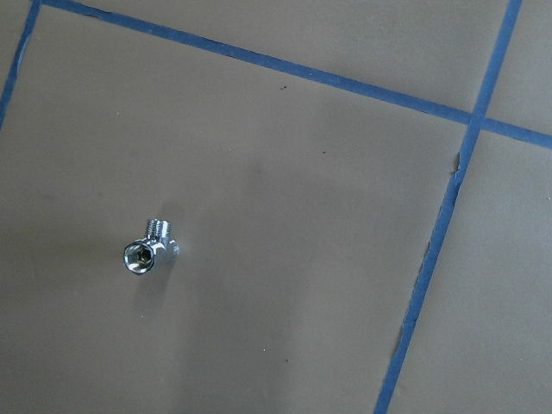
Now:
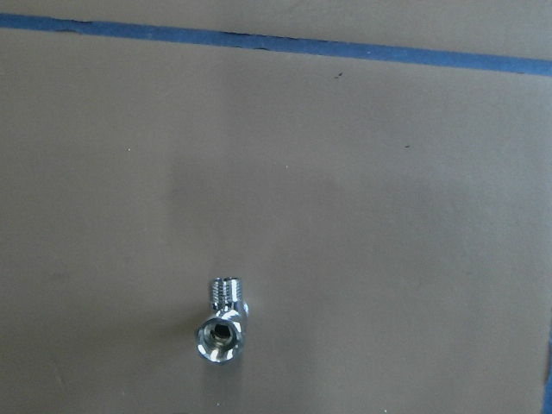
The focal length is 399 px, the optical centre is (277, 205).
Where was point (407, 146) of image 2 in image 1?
[324, 152]
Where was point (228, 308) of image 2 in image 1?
[156, 240]
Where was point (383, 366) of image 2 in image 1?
[270, 315]
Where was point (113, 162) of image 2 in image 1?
[104, 120]
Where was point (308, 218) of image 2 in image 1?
[237, 191]
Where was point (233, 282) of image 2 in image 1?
[164, 223]
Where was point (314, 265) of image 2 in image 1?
[234, 227]
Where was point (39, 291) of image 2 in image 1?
[32, 203]
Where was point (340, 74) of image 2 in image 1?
[285, 87]
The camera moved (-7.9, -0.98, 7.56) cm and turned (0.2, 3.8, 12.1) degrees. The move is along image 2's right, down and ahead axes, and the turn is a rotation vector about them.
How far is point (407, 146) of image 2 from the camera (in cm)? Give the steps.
In image 1: (324, 152)
Lens distortion: small
Corrected for the turn = (324, 152) rotated by (-0.2, -3.8, -12.1) degrees = (286, 148)
Parallax in x = 286 - 407 = -121 px
Pixels from centre = 286 - 277 = 9 px
Depth = (focal length × move right - pixels from centre × move ahead) / parallax = (399 × (-7.9) - 9 × 7.56) / (-121) = (-3152.1 - 68.04) / (-121) = -3220.14 / (-121) = 26.6 cm
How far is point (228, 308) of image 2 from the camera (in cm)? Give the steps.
In image 1: (156, 240)
Lens distortion: small
Corrected for the turn = (156, 240) rotated by (-0.2, -3.8, -12.1) degrees = (137, 270)
Parallax in x = 137 - 228 = -91 px
Pixels from centre = 137 - 277 = -140 px
Depth = (focal length × move right - pixels from centre × move ahead) / parallax = (399 × (-7.9) - (-140) × 7.56) / (-91) = (-3152.1 - (-1058.4)) / (-91) = -2093.7 / (-91) = 23.0 cm
